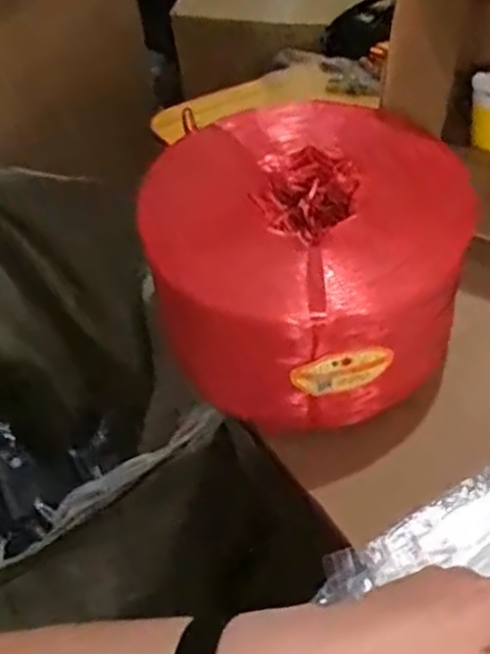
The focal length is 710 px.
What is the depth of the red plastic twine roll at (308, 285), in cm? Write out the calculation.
Edges: (135, 221), (478, 221)
Physical span ≈ 28.6 cm
Span in pixels = 478 - 135 = 343 px
Depth = focal length × physical span / span in pixels = 710 × 28.6 / 343 = 59.2 cm
